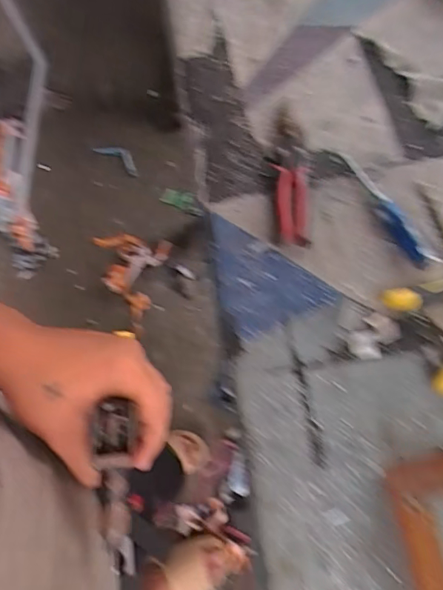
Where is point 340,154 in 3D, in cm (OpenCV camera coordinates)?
(15.8, -18.7, 61.1)

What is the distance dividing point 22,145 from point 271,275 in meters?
1.44

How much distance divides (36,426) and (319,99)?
57.1cm

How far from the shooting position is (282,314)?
1.698ft

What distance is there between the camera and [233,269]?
0.54m

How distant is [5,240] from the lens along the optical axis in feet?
4.85

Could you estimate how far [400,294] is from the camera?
19.80 inches

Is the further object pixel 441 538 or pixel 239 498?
pixel 239 498

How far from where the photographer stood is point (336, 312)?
0.52m

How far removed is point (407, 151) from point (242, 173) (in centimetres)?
22.3

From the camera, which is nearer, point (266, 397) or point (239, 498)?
point (266, 397)

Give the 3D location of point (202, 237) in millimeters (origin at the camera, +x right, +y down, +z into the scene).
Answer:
(-63, -187, 1497)

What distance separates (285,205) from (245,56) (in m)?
0.28

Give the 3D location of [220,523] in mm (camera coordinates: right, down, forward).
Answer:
(-3, 559, 1120)

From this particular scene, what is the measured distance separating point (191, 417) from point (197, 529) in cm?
27.7

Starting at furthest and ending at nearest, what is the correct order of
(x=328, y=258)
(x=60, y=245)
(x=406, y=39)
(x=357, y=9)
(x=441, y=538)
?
(x=60, y=245) > (x=357, y=9) > (x=406, y=39) > (x=328, y=258) > (x=441, y=538)

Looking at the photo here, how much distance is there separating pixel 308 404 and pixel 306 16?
0.67 m

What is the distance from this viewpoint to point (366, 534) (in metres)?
0.42

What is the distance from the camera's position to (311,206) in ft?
1.90

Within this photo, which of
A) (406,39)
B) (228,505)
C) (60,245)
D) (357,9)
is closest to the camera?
(406,39)

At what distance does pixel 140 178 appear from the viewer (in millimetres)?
1640

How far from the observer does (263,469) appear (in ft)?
1.47

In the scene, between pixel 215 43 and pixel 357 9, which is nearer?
pixel 215 43
